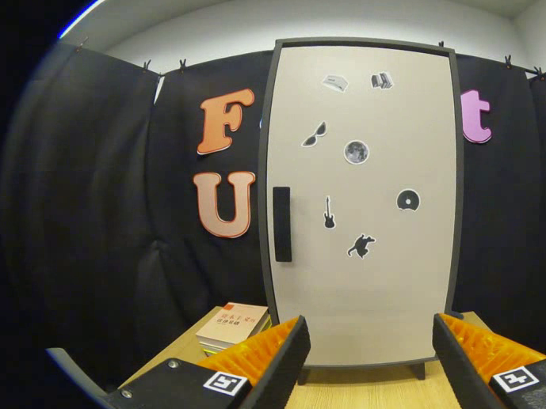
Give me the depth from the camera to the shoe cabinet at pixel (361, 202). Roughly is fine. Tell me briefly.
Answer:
The shoe cabinet at pixel (361, 202) sits about 14 in away.
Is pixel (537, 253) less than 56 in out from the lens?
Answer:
yep
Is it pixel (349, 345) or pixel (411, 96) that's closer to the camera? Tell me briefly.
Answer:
Closer: pixel (411, 96)
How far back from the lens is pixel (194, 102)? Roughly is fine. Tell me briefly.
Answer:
About 41 in.
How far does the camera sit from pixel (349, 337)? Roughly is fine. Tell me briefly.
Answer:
It's about 15 in away.
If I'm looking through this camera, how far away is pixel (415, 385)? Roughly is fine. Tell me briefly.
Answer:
That's 15 in.
